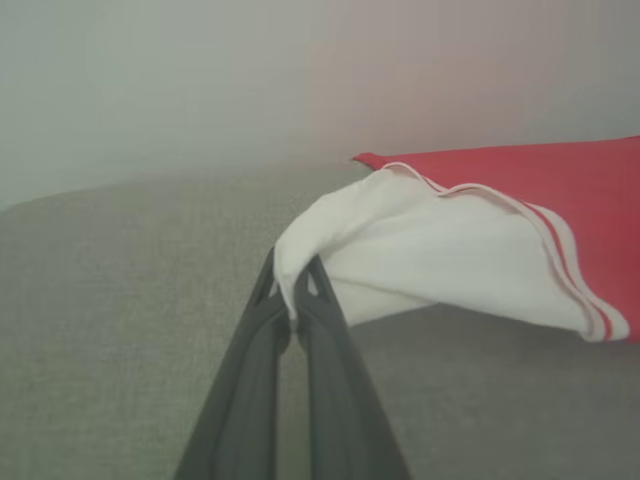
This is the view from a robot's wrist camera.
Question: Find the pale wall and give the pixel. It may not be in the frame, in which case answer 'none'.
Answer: [150, 81]

